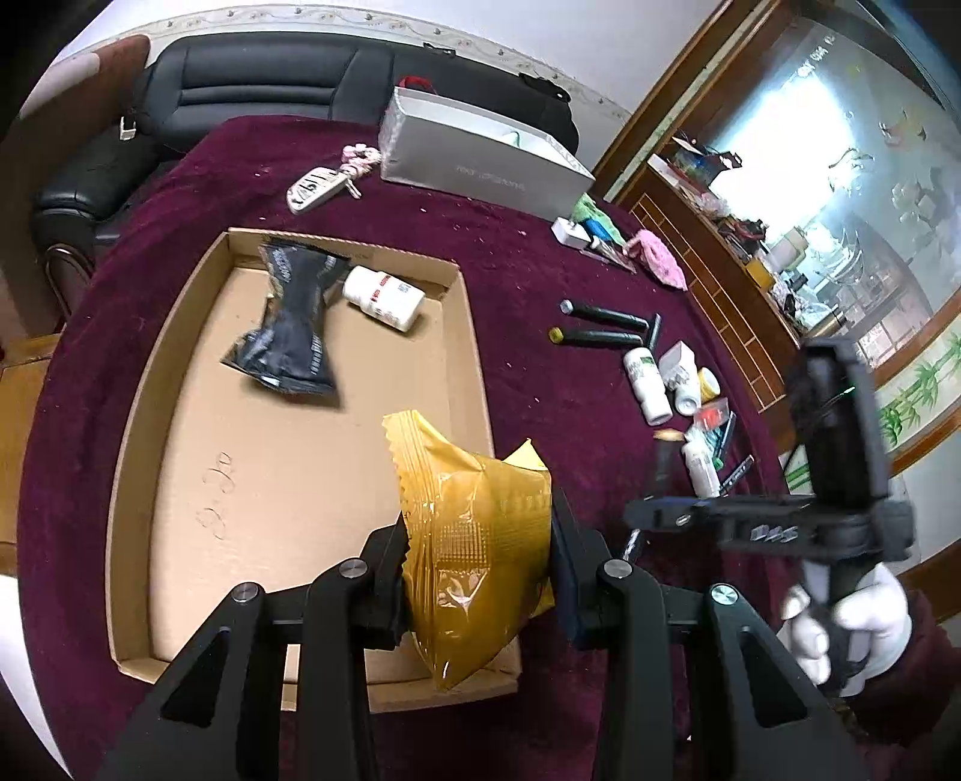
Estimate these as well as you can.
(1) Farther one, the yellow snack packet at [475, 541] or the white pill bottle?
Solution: the white pill bottle
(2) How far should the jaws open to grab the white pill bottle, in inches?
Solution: about 1.4 inches
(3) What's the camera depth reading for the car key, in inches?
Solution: about 12.3 inches
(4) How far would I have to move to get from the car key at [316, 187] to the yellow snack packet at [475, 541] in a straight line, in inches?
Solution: about 15.5 inches
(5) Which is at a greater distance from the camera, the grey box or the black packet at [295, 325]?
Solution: the grey box
